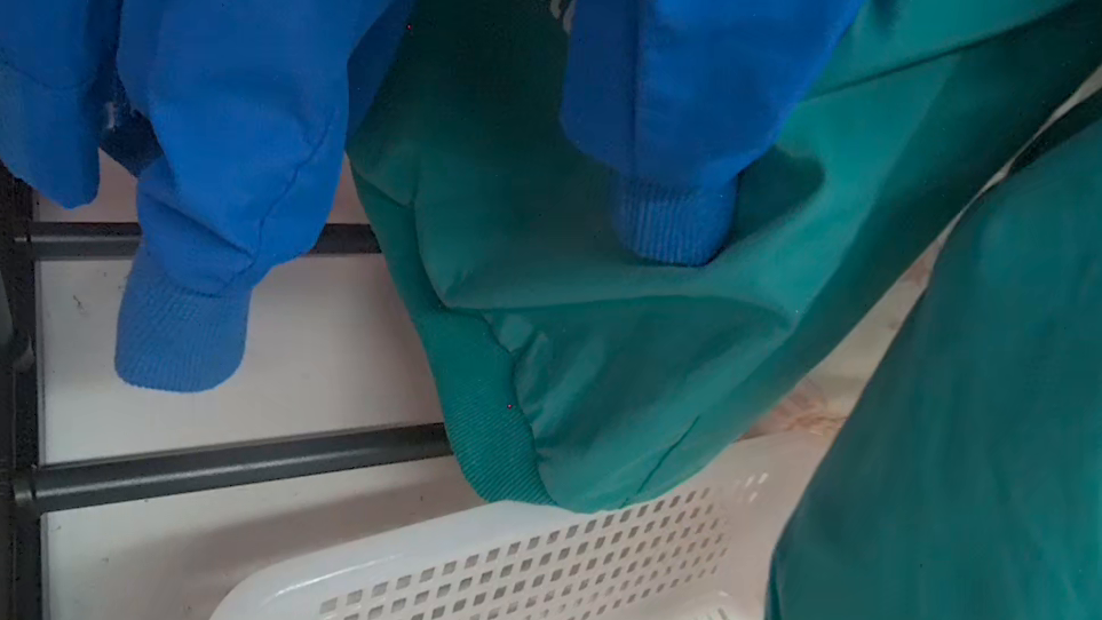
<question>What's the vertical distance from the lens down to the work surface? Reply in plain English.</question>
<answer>The camera is at 36.8 centimeters.</answer>
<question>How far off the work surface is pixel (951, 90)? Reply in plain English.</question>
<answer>It's 31.6 centimeters up.</answer>
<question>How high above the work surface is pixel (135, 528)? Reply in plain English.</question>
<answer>It's 0.0 centimeters up.</answer>
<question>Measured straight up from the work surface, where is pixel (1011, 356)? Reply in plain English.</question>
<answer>Its height is 29.1 centimeters.</answer>
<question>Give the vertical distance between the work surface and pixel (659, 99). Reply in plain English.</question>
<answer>It's 30.3 centimeters up.</answer>
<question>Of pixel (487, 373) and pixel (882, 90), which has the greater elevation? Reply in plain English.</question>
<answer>Pixel (882, 90) is higher.</answer>
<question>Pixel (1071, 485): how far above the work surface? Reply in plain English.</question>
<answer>It's 28.6 centimeters up.</answer>
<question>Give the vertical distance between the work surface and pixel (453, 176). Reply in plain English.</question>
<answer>Its height is 19.6 centimeters.</answer>
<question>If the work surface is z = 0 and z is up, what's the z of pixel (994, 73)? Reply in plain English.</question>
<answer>It's 32.2 centimeters up.</answer>
